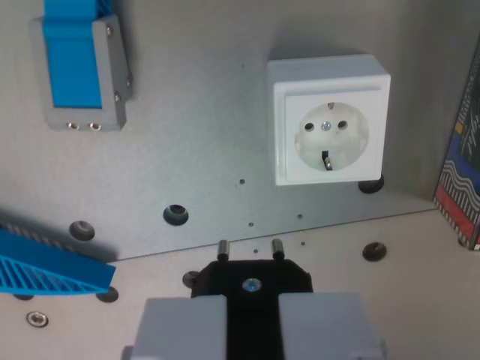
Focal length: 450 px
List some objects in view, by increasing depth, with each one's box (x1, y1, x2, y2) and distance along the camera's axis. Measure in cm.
blue plastic part: [44, 0, 112, 109], 23.3 cm
grey plastic holder: [29, 15, 131, 131], 25.0 cm
white power socket: [268, 55, 390, 185], 25.8 cm
colorful box: [434, 46, 480, 250], 28.9 cm
blue plastic part: [0, 230, 116, 296], 31.1 cm

